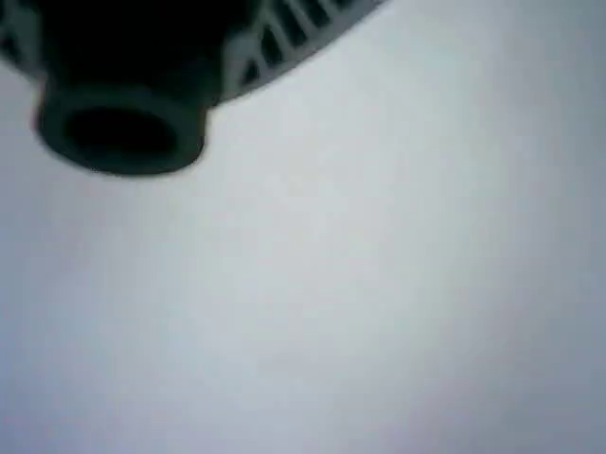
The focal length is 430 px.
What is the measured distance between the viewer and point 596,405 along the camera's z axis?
10.09 inches

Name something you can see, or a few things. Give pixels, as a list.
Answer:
- black sleeve (121, 132)

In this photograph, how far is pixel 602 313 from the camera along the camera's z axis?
278mm
